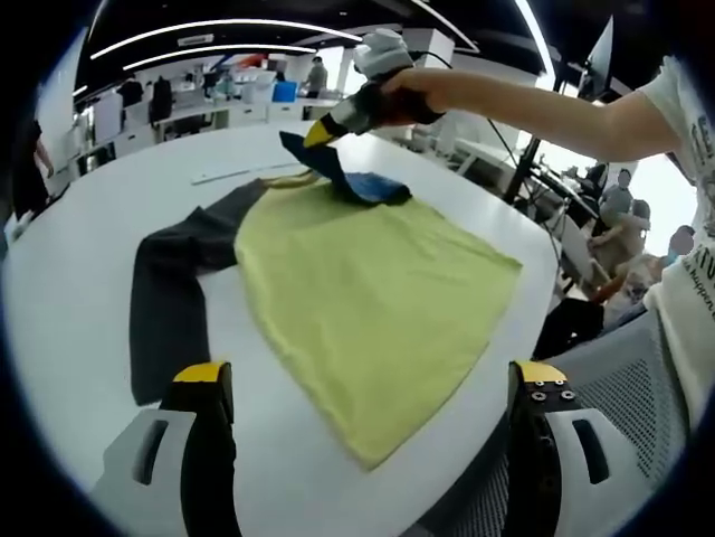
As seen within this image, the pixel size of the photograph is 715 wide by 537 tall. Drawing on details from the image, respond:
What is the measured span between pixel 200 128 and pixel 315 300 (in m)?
3.361

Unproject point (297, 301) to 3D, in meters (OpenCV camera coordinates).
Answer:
(-0.067, 0.036, 0.218)

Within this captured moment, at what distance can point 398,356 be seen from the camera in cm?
19.6

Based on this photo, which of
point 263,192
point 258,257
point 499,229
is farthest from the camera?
point 499,229

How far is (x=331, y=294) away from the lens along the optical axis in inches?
9.19

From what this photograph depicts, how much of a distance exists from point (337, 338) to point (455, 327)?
0.123 meters

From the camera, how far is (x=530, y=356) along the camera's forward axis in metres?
0.214

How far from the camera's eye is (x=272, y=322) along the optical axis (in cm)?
19.5

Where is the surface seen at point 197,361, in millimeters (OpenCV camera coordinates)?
(-140, 80, 145)

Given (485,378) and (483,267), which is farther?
(483,267)

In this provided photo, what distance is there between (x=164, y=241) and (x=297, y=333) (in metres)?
0.194

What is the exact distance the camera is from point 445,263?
1.024 ft

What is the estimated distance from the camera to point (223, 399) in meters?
0.075

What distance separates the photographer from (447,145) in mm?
2850

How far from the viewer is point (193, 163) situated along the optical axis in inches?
17.17

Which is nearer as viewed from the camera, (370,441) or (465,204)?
(370,441)

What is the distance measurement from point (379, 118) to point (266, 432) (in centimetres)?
35.0

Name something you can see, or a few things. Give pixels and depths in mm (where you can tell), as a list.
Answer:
- grey chair (626, 380)
- white table (78, 280)
- blue sleeve (358, 179): 470 mm
